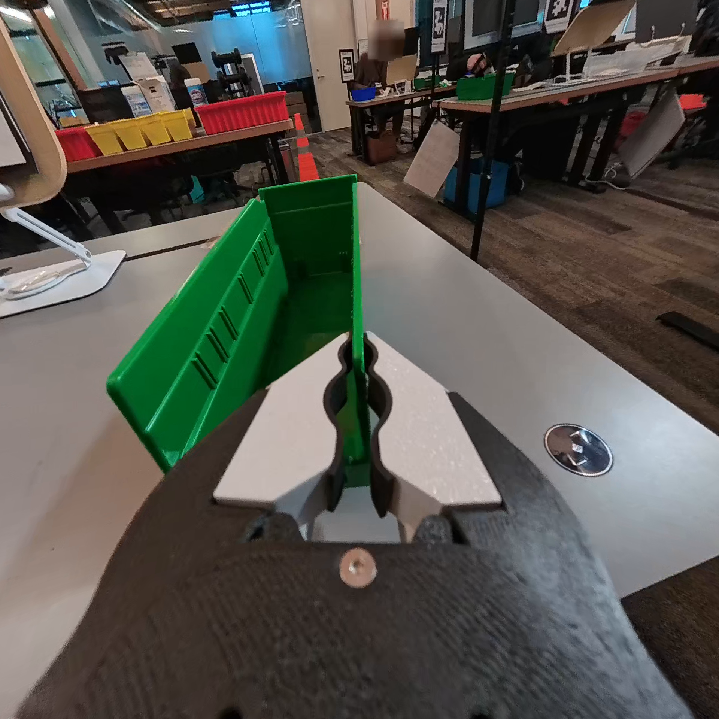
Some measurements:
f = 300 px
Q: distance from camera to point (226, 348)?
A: 20.2 centimeters.
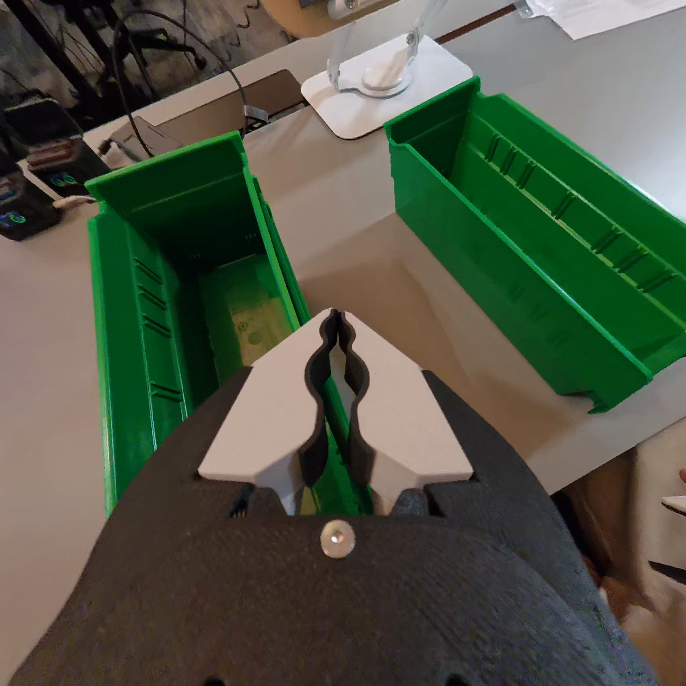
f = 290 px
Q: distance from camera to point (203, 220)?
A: 26.1 centimeters.
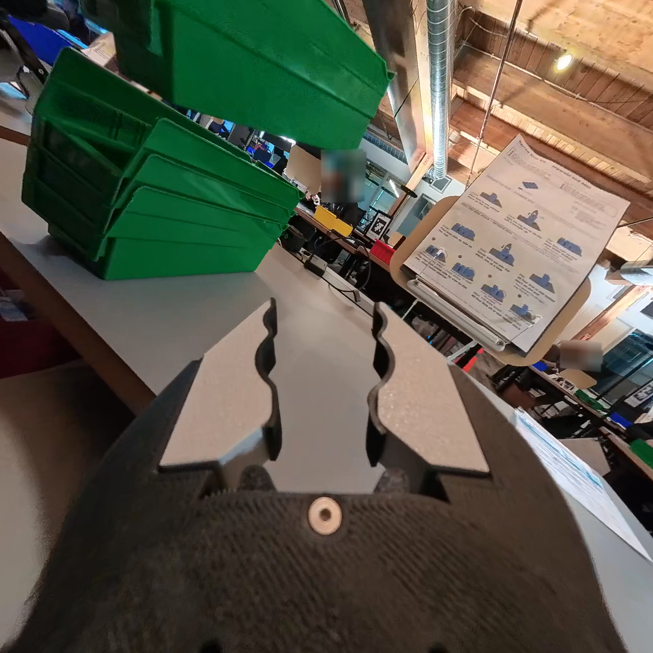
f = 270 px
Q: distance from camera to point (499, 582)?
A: 4.2 centimeters.
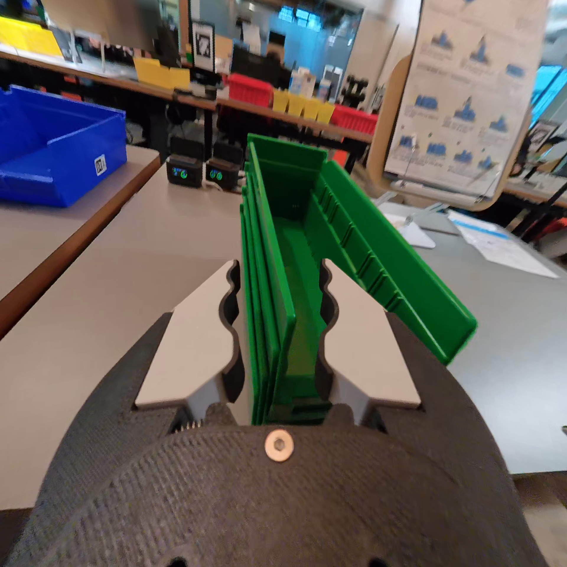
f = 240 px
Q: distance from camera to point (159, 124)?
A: 162.8 centimeters.
